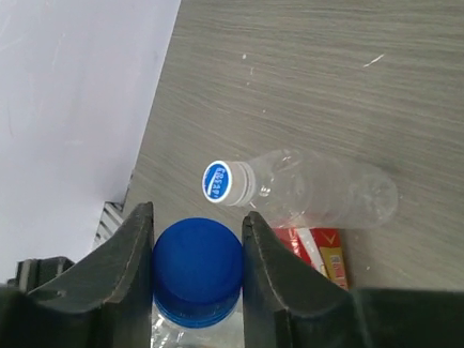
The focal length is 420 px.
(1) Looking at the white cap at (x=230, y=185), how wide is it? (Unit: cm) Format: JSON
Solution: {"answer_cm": 3.6}
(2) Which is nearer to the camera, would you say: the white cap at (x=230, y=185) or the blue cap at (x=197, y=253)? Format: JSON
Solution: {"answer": "blue cap"}
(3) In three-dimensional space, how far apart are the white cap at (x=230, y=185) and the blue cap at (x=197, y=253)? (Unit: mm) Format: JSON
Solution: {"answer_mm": 150}
